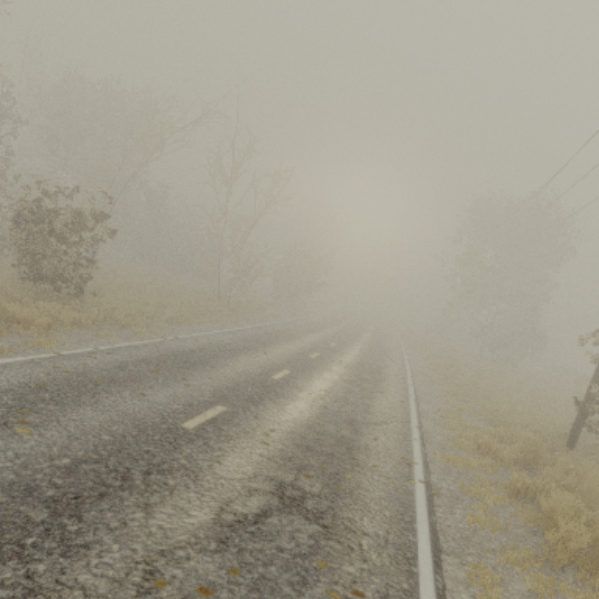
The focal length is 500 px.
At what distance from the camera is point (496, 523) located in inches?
273

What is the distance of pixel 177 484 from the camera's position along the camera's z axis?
5.64 meters

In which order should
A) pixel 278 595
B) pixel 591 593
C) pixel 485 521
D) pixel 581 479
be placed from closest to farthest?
pixel 278 595 → pixel 591 593 → pixel 485 521 → pixel 581 479

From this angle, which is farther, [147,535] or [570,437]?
[570,437]

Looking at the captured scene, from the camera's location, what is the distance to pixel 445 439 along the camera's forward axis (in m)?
11.6

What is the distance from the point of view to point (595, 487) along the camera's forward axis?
8.49 m

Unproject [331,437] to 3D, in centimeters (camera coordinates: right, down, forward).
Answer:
(60, 252, 877)

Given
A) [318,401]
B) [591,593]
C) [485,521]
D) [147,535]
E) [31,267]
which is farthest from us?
[31,267]

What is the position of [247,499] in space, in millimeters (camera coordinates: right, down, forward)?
(-578, 2311, 5625)

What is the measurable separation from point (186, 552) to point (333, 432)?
4.99 meters

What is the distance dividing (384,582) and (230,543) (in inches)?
61.4

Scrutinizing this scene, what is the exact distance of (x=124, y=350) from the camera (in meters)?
12.0

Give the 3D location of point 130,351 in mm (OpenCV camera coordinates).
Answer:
(-3738, 1280, 11974)

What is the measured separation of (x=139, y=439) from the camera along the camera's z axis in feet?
22.0

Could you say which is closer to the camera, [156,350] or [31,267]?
[156,350]

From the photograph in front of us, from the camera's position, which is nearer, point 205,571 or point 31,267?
point 205,571

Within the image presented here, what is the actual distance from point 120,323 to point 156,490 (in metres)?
10.9

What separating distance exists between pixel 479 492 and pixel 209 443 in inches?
181

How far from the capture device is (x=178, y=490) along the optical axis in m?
5.50

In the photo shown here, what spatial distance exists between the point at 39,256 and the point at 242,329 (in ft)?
24.4

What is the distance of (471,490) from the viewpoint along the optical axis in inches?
317
